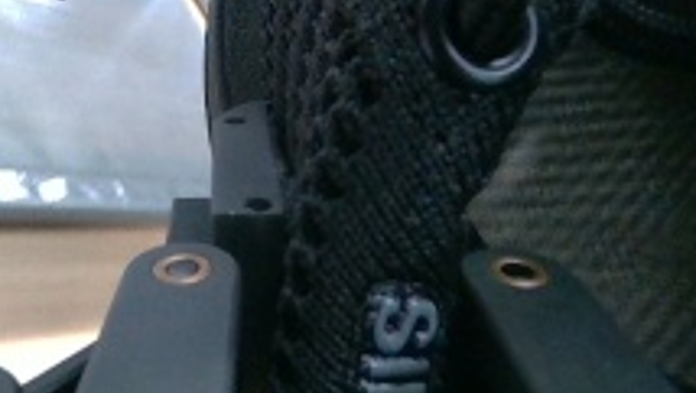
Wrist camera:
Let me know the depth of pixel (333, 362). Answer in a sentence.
It's about 7 cm away.
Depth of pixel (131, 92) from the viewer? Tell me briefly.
Close to 41 cm.
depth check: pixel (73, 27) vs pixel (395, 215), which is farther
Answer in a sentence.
It would be pixel (73, 27).
